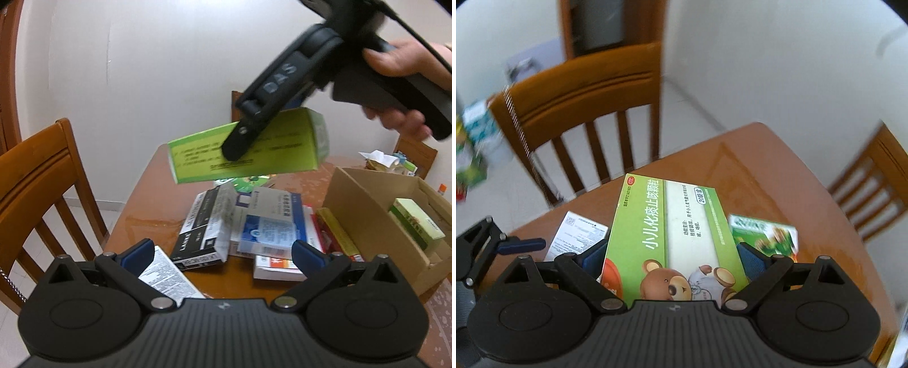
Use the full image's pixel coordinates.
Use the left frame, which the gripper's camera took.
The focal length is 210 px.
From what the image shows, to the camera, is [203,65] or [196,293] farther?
[203,65]

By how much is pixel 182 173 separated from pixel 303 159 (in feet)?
0.422

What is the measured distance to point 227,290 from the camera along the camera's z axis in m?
0.229

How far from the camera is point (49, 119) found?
1.039 metres

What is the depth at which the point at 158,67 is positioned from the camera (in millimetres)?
973

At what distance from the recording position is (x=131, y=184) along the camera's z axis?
133.9 centimetres

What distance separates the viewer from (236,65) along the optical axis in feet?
3.260

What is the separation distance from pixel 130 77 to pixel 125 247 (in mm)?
1083

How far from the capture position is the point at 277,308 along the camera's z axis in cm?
5.8

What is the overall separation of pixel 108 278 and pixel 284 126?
0.149m

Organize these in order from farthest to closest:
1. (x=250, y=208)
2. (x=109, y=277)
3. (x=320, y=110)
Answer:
1. (x=320, y=110)
2. (x=250, y=208)
3. (x=109, y=277)

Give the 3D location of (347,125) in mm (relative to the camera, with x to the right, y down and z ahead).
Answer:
(825, -431, 1176)

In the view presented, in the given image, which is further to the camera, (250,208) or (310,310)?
(250,208)

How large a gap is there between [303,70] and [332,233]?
0.243m

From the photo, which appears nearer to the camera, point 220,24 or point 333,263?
point 333,263

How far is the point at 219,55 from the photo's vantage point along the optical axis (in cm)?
95.9

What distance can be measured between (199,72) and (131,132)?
53.6cm

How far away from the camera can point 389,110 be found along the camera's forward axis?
12.2cm

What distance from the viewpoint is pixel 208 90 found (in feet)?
3.474

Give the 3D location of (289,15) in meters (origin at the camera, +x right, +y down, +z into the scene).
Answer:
(0.366, -0.980, 0.829)

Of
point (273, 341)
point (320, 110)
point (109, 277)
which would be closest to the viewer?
point (273, 341)

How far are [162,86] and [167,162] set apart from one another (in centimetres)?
74.8

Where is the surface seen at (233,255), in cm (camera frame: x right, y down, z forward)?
(1.4, 8.6, 27.3)
